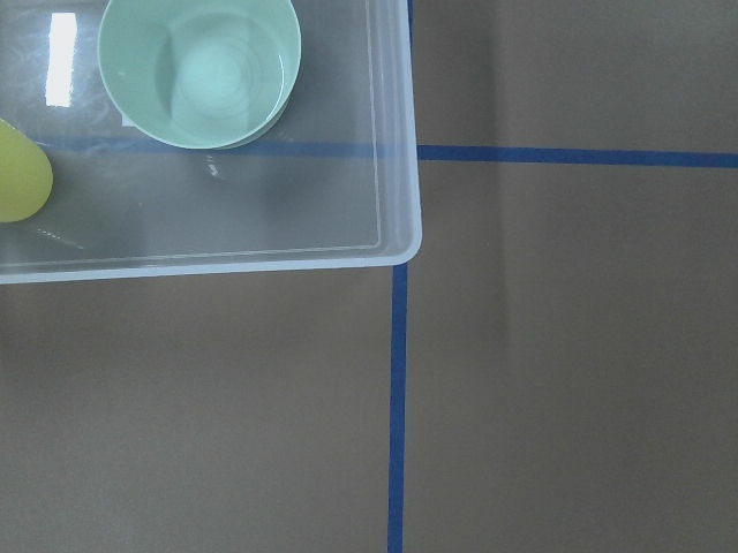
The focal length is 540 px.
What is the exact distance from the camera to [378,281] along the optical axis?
0.358 metres

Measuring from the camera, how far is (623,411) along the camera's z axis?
1.180 feet

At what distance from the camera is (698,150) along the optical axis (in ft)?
1.193

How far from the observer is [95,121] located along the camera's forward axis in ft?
1.169

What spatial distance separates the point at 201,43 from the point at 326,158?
0.373 feet

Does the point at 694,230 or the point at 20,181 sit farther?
the point at 694,230

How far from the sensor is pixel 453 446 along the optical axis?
35.7cm

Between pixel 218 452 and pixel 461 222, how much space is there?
0.727 feet

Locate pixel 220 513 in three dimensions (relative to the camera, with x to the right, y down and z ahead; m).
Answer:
(-0.098, 0.154, 0.353)

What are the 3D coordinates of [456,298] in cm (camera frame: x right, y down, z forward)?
(5.8, 1.3, 35.9)

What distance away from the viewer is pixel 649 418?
0.360 meters

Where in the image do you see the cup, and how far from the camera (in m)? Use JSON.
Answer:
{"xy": [17, 174], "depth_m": 0.315}

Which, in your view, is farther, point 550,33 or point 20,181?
point 550,33

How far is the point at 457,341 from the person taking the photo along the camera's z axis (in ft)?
1.176

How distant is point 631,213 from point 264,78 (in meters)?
0.262

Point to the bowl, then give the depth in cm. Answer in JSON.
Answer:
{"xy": [201, 70], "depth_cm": 35.7}

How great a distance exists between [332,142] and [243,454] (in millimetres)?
216

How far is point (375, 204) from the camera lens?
359 mm

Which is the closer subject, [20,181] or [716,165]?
[20,181]
